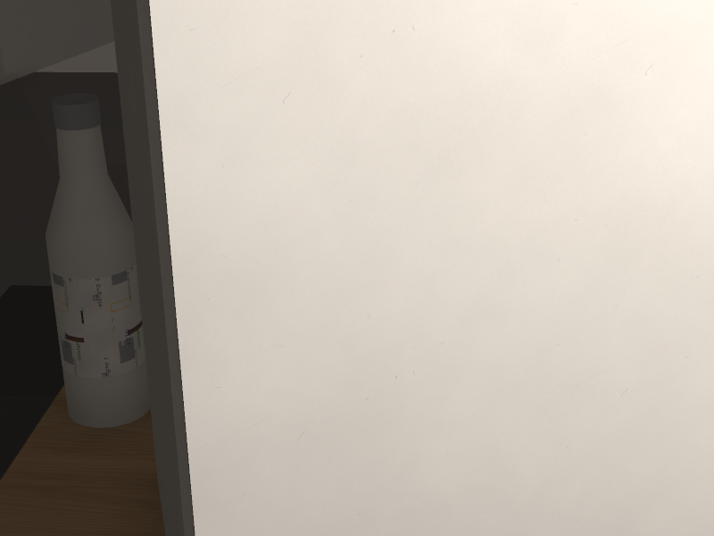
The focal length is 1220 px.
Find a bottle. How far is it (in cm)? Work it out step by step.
Pixel: (94, 276)
Edge pixels: (75, 93), (108, 426)
Span in pixels = √((108 − 75)² + (426 − 93)²) = 335 px
Physical span ≈ 23.5 cm
Depth = focal length × physical span ÷ span in pixels = 1220 × 23.5 ÷ 335 = 85.6 cm
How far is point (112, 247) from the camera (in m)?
0.821
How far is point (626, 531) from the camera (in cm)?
48.6
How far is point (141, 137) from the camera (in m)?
0.447
